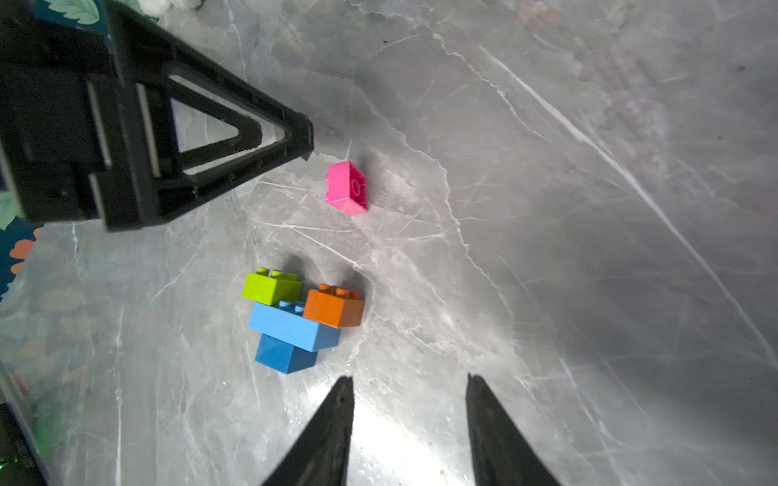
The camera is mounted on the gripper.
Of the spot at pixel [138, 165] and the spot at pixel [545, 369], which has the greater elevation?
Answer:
the spot at pixel [138, 165]
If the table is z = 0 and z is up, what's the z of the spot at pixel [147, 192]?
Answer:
153 millimetres
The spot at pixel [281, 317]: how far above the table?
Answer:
32 millimetres
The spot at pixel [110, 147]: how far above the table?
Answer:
161 millimetres
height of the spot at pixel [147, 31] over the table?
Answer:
164 millimetres
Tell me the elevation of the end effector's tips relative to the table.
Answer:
104 millimetres
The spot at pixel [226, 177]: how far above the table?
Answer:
128 millimetres
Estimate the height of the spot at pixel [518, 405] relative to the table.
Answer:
0 millimetres
